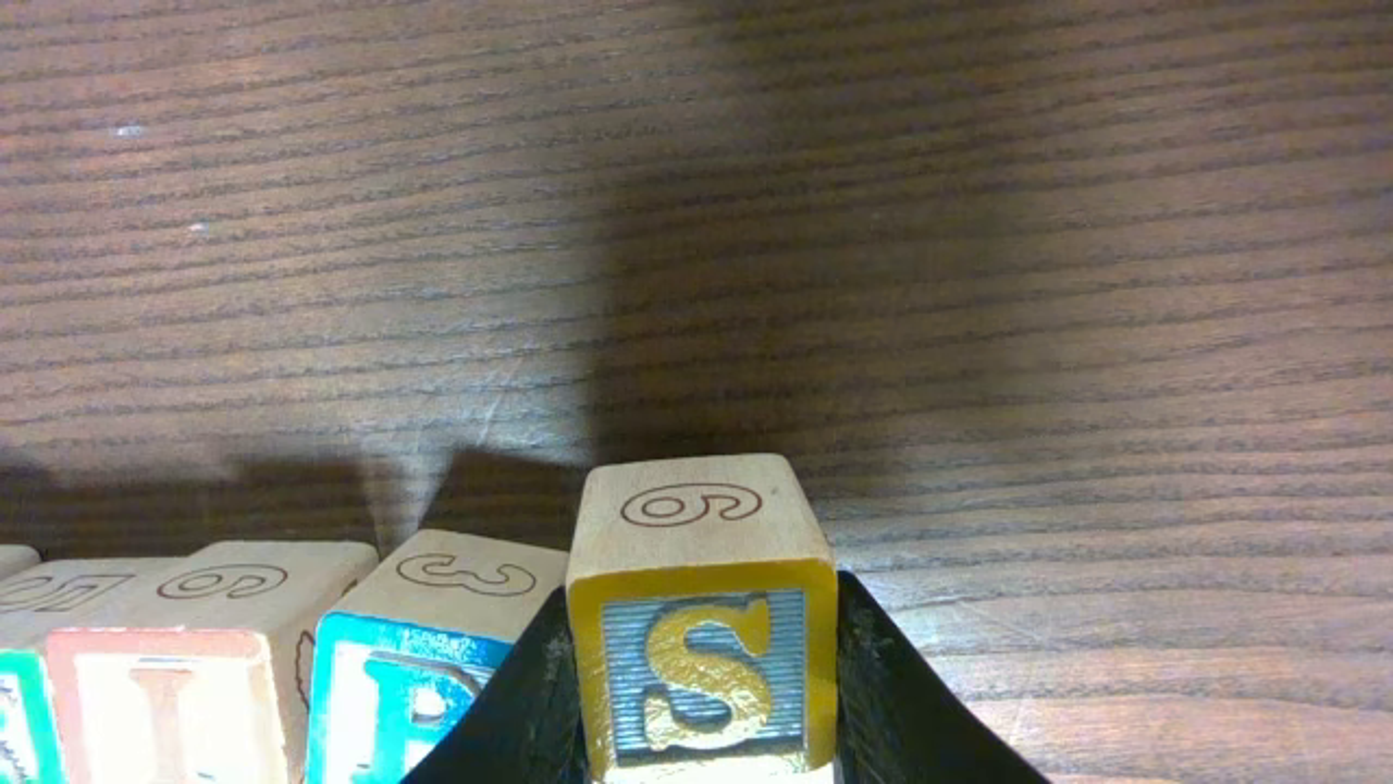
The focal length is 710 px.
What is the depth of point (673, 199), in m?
0.107
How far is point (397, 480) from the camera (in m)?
0.117
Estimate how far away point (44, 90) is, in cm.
10.9
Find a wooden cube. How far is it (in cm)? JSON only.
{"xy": [704, 573], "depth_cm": 7.7}
